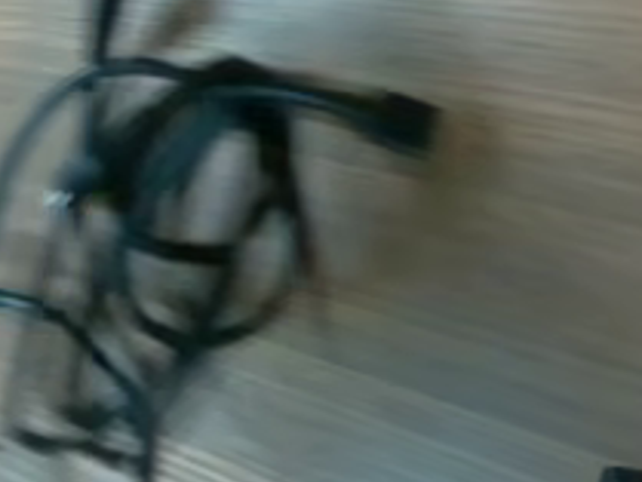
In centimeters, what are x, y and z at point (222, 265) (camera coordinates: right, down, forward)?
(-3.4, 0.8, 34.1)

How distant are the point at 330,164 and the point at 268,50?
4.3 cm

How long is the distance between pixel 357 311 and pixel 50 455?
16.0cm

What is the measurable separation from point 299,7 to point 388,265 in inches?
3.37

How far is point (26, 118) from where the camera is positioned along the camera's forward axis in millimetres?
384

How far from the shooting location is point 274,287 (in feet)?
1.087

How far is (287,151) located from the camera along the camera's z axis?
1.053 ft

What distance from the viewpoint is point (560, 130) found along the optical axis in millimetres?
272

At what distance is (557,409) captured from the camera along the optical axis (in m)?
0.285

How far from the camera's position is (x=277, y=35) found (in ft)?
1.040

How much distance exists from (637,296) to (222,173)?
0.140m

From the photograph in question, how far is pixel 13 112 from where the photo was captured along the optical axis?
38.8 cm

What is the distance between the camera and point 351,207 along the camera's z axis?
1.020ft

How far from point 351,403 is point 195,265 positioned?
0.241 feet

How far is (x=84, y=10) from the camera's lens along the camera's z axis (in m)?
0.360

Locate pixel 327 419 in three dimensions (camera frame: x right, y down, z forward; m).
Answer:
(0.002, 0.057, 0.327)

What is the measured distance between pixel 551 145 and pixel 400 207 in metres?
0.050

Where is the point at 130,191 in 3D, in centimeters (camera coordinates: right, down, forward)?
(-6.9, -1.8, 35.9)
